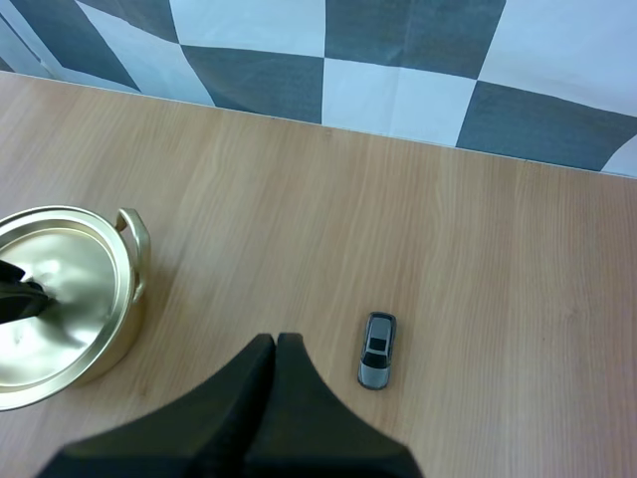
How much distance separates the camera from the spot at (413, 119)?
Looks like 42.3 cm.
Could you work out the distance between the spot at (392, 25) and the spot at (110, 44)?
That's roughly 36.6 cm.
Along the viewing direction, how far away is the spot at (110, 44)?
The spot at (110, 44) sits about 48.8 cm away.
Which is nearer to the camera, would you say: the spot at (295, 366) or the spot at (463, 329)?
The spot at (295, 366) is nearer the lens.
